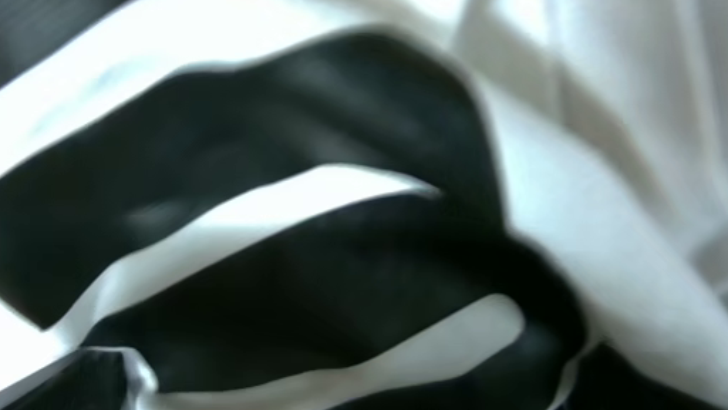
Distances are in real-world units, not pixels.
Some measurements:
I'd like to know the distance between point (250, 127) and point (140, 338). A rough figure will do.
2 inches

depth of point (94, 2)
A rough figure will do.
3 inches.

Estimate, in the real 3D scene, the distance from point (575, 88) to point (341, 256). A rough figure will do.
Somewhere around 2 inches.

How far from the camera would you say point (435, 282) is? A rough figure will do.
4 inches from the camera.

